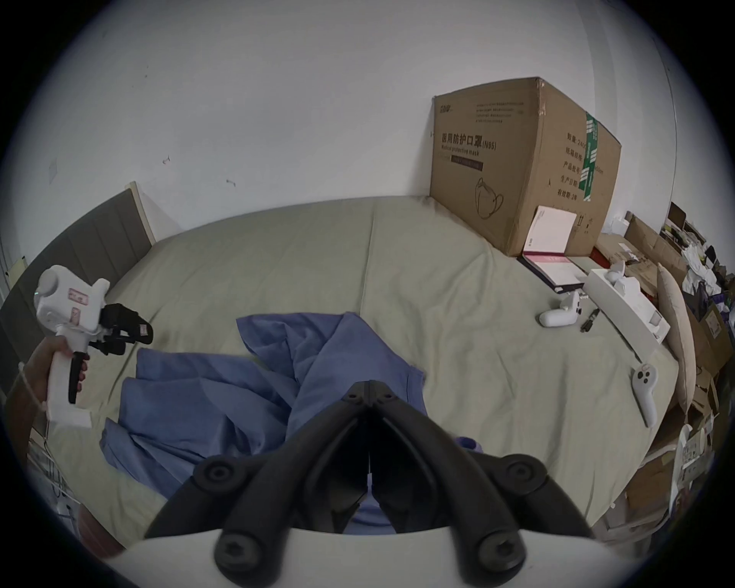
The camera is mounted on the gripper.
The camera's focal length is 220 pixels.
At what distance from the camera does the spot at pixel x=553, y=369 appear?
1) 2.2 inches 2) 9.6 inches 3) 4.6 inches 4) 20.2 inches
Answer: 2
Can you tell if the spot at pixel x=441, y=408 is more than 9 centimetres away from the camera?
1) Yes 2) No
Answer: 1
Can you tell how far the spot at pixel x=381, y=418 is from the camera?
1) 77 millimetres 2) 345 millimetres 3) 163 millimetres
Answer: 1
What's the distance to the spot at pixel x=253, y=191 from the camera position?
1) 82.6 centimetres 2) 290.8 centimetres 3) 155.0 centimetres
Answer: 1
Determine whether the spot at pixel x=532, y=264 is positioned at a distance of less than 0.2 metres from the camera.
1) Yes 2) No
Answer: 2
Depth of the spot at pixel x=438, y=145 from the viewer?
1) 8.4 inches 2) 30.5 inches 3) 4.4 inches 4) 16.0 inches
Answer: 2
